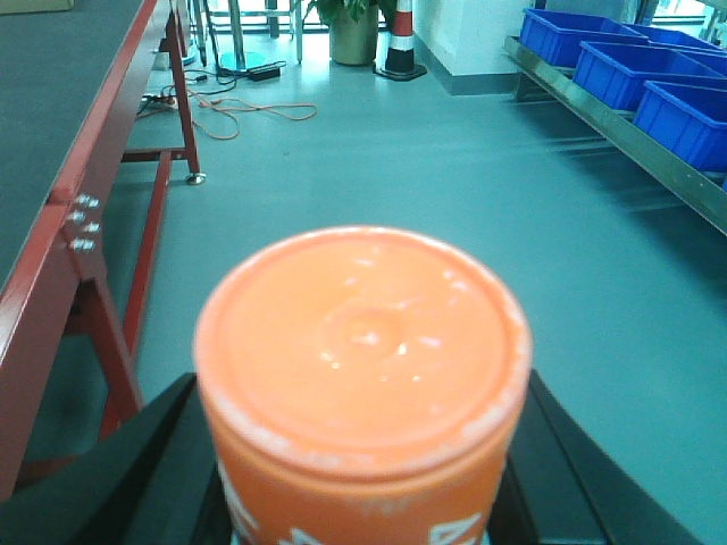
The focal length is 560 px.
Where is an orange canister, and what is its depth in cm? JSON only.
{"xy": [361, 352], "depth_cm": 8.5}
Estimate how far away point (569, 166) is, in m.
2.319
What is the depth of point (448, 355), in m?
0.084
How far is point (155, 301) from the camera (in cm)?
164.4
